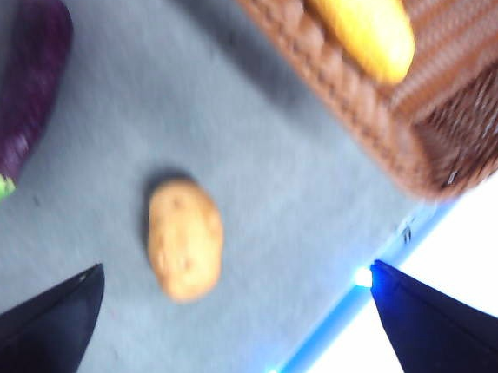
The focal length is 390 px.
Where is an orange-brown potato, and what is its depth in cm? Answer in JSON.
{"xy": [184, 238], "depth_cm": 29.0}
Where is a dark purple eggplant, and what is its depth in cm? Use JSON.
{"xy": [22, 92], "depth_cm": 28.5}
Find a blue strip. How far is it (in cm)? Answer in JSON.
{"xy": [335, 333], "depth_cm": 38.3}
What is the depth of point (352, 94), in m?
0.238
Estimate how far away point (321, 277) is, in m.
0.380
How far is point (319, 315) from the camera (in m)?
0.379
